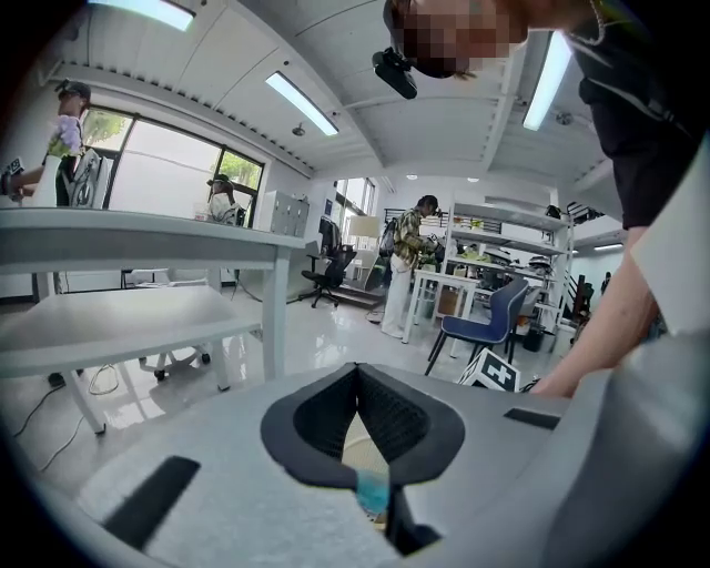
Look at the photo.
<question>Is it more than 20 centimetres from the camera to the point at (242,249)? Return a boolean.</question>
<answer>true</answer>
